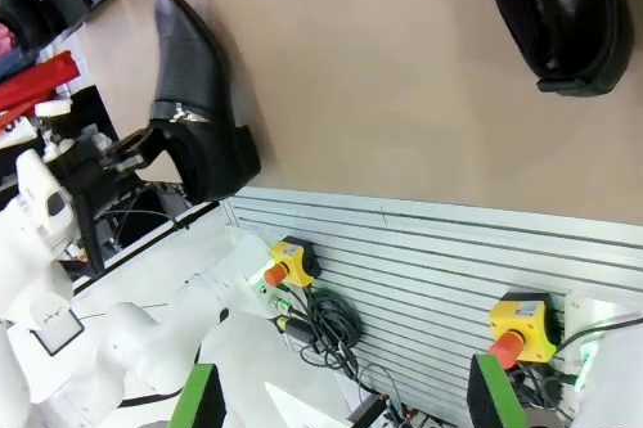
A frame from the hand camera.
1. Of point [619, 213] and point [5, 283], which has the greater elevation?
point [5, 283]
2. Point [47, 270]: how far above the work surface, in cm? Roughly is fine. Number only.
31
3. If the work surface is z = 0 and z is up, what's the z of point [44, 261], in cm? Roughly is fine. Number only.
31
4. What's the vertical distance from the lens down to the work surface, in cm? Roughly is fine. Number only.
33
